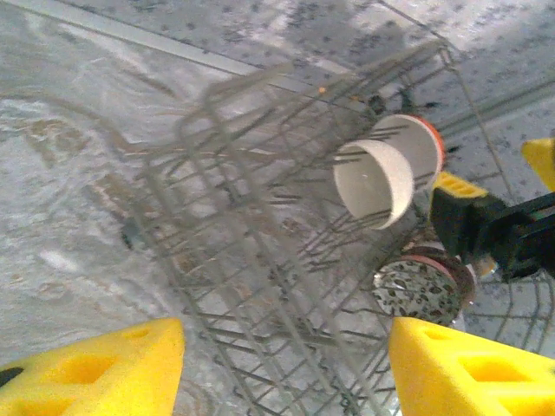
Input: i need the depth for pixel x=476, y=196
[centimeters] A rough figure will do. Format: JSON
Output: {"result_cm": 24}
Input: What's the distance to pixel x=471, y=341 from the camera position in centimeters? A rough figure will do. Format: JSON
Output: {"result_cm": 7}
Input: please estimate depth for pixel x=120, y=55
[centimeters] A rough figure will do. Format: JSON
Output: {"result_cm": 39}
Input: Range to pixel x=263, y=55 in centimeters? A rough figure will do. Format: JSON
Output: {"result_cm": 50}
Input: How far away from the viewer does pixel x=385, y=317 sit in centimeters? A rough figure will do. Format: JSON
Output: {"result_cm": 53}
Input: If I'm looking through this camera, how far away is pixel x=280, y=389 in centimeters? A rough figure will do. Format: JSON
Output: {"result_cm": 41}
